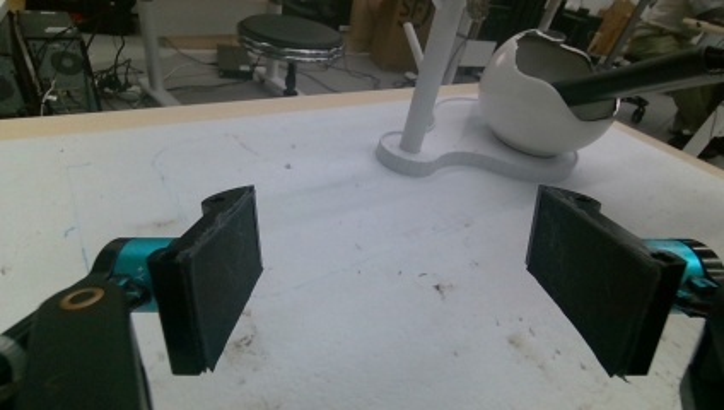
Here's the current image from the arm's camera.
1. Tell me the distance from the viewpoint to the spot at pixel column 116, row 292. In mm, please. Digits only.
65
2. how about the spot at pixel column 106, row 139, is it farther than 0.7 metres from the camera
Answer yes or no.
no
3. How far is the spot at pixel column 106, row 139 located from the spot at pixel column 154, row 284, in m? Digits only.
0.281
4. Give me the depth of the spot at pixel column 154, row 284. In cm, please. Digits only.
7.0
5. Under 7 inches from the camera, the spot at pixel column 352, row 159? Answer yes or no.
no
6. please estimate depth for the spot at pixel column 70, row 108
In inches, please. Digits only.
49.8
